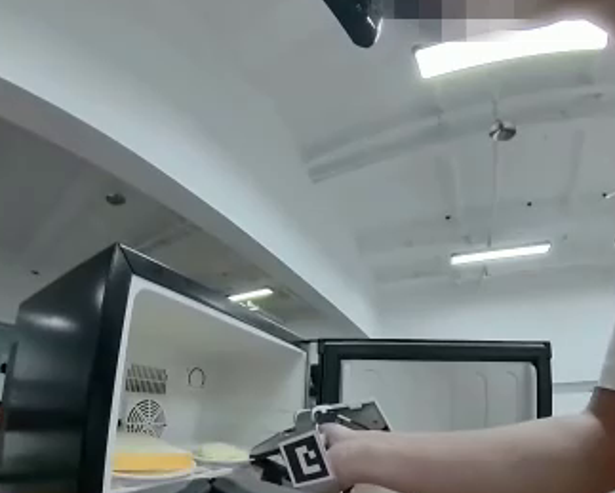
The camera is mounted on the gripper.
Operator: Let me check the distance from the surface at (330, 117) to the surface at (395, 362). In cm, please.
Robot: approximately 282.0 centimetres
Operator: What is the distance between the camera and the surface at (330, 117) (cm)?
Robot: approximately 290.6 centimetres
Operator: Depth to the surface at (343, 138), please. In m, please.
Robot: approximately 3.112 metres
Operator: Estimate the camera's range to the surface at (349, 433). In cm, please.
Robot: approximately 27.7 centimetres
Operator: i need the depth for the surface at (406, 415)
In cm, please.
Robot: approximately 42.9 centimetres
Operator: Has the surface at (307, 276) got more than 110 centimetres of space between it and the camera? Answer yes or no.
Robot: yes
